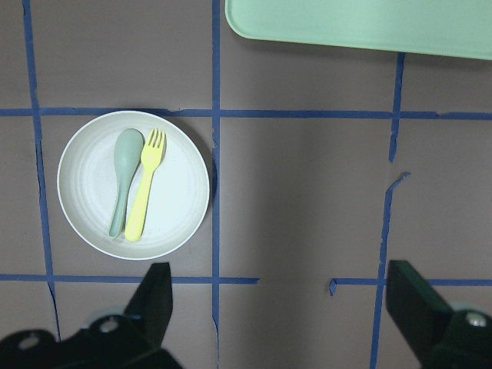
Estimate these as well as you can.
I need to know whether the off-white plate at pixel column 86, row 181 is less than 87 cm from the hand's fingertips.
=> Yes
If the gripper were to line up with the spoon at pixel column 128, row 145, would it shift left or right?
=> Looks like left.
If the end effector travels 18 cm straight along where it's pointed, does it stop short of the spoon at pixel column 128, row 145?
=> Yes
